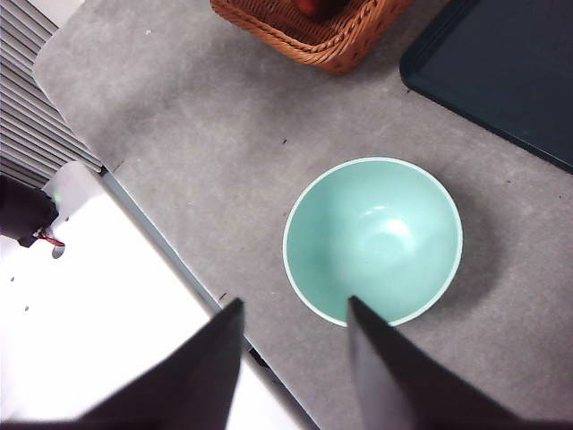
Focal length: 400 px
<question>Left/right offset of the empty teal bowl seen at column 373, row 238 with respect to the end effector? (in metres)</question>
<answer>right: 0.064</answer>
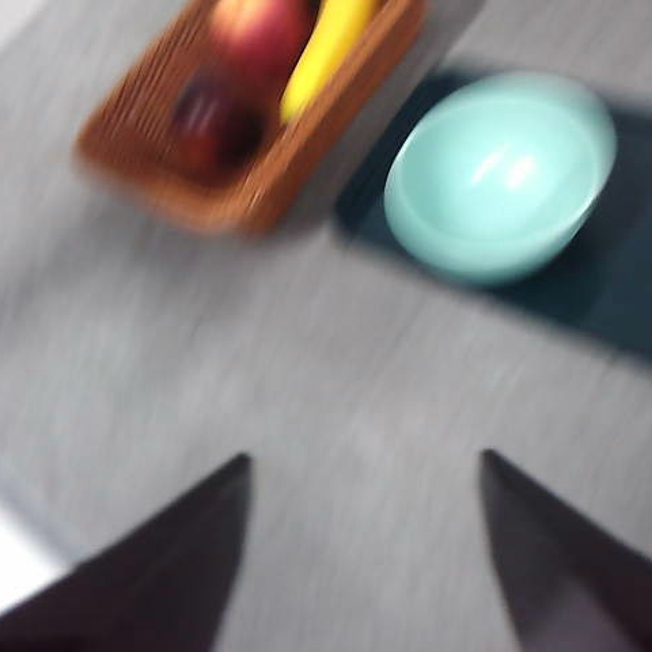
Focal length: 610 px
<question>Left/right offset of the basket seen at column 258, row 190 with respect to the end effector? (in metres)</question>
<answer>left: 0.068</answer>
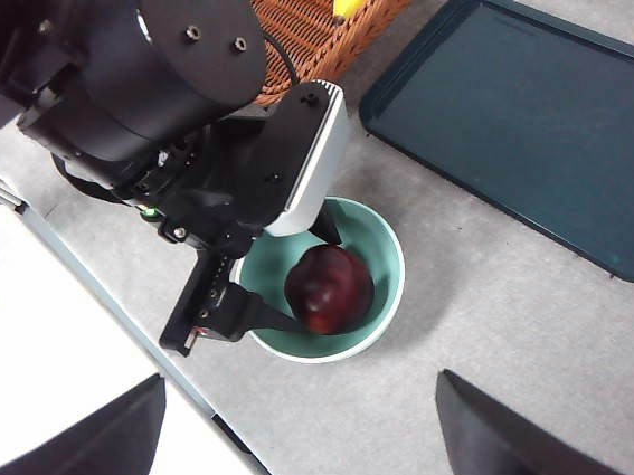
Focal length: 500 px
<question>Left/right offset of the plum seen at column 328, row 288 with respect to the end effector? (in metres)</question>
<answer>right: 0.017</answer>
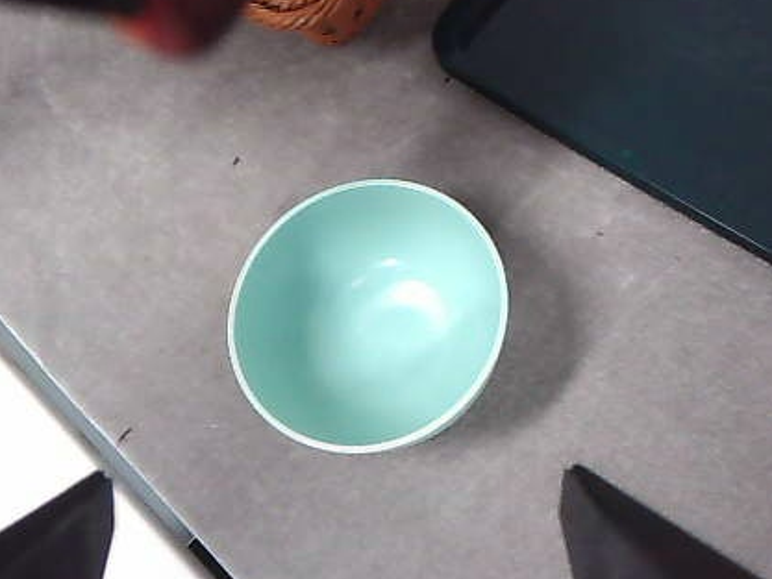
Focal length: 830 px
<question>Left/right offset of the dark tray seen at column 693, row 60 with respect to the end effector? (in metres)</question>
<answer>right: 0.168</answer>
